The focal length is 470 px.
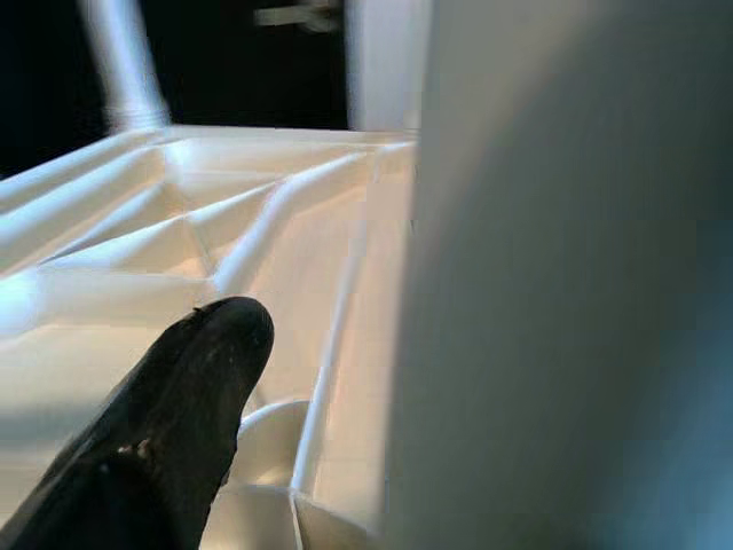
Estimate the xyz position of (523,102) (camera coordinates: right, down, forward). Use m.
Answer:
(0.036, -0.038, 0.107)

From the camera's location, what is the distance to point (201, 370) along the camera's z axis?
68mm

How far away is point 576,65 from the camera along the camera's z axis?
96 millimetres

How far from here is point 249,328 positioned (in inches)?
3.65

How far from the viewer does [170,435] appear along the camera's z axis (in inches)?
2.49

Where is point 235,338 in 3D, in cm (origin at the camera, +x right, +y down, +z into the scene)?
(-2.3, 1.2, 8.0)

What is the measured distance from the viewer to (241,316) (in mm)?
93

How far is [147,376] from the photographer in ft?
0.246

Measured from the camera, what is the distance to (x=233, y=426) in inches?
3.17

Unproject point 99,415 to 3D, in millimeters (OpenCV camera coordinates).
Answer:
(-44, 24, 75)

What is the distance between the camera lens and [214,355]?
0.233 ft

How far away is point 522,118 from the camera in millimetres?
107
